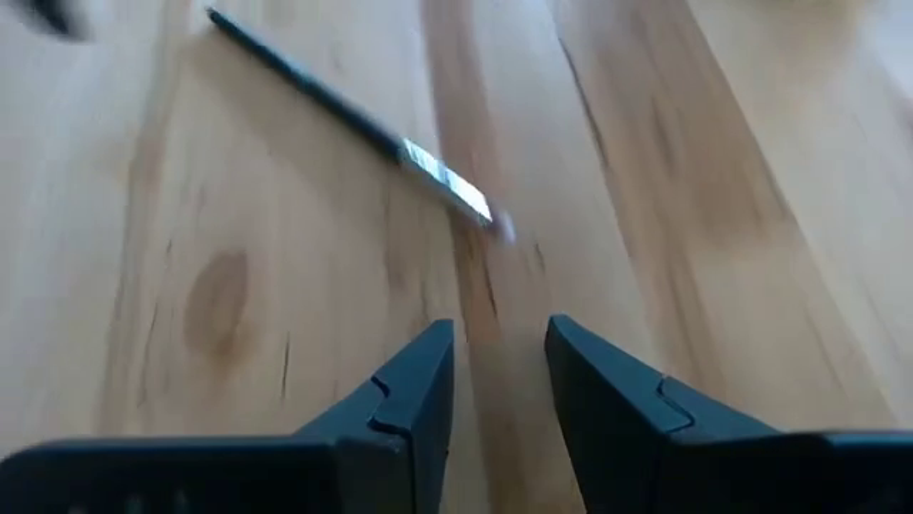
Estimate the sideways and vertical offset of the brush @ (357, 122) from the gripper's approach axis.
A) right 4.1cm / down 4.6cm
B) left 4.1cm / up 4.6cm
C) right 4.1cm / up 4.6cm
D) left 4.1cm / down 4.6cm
B)

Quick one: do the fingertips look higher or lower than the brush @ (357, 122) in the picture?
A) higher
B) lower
B)

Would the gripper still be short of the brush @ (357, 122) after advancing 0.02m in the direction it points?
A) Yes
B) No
A)

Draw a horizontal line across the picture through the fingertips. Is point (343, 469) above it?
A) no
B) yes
A)

